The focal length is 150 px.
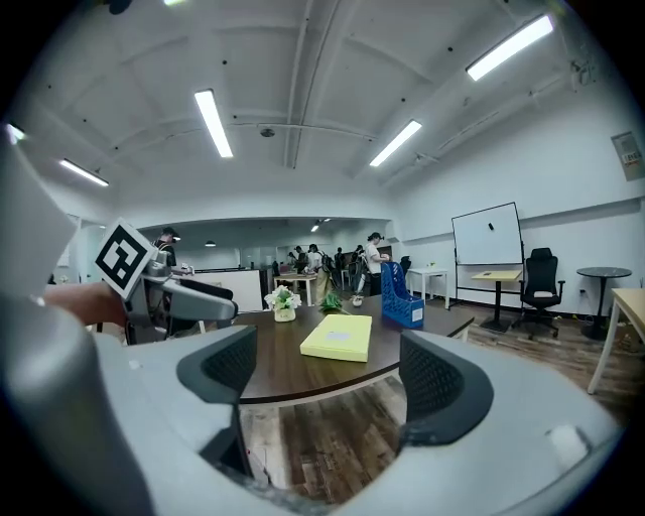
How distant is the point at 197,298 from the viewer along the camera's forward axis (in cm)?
13.1

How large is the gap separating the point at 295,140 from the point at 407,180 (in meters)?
2.848

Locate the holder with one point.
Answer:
(402,295)

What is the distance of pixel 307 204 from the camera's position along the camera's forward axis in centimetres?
341.7

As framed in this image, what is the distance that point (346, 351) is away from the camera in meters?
0.447

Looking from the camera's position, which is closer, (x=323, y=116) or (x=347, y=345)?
(x=347, y=345)

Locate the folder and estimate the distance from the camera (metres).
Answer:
(338, 338), 0.529 metres

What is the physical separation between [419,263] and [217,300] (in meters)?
4.050

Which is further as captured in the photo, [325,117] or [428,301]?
[428,301]

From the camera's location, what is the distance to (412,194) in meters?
3.316

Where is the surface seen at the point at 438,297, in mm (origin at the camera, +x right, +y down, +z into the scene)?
(2630, 979, 2969)

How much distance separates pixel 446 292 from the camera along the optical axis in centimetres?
238.4

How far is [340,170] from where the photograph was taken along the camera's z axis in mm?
3651

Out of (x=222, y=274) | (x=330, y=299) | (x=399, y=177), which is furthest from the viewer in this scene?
(x=399, y=177)

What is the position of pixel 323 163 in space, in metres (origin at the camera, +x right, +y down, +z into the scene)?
(-0.052, -2.213, 3.333)

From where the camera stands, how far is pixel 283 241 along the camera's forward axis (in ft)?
18.036

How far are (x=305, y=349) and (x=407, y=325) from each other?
47.7cm

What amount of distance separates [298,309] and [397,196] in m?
4.090

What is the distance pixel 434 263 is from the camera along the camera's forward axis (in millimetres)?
2797
